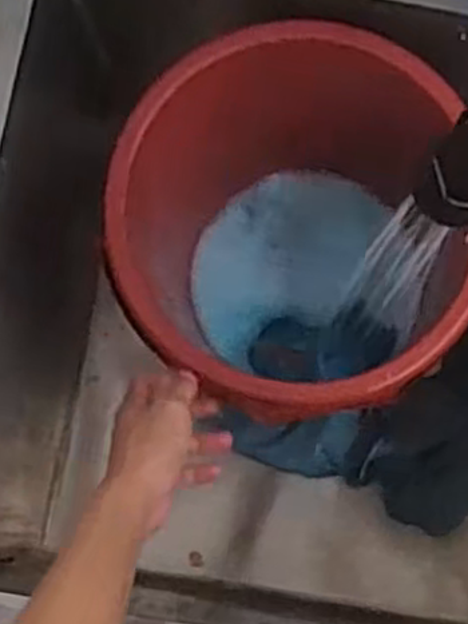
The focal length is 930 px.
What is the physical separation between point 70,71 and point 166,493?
44.6cm

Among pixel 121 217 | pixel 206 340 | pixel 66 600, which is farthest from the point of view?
pixel 206 340

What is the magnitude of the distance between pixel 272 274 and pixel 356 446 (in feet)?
0.647

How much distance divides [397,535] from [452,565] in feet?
0.215

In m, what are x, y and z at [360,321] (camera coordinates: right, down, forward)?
(0.130, 0.010, 0.952)

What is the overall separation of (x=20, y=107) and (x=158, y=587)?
47.3 centimetres

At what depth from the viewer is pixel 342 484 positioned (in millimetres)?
951

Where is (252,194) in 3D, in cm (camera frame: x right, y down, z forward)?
(2.2, -12.0, 99.6)

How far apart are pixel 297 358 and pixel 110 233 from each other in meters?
0.285

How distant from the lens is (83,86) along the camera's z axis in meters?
0.921

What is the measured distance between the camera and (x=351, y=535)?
952 millimetres

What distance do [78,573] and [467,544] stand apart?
1.634ft

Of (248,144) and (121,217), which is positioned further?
(248,144)

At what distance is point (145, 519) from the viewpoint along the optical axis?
2.003 ft

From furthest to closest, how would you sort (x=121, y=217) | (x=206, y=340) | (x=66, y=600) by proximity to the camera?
(x=206, y=340)
(x=121, y=217)
(x=66, y=600)

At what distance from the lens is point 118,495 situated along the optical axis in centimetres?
59.8

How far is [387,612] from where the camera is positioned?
0.941 m

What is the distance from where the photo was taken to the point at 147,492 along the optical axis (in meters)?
0.610

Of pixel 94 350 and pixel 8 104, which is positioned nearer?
pixel 8 104

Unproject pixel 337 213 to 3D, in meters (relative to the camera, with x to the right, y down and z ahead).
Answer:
(0.110, -0.102, 0.984)

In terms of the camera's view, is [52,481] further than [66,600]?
Yes

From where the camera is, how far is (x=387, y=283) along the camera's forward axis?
943 millimetres

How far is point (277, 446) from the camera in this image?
0.906 metres
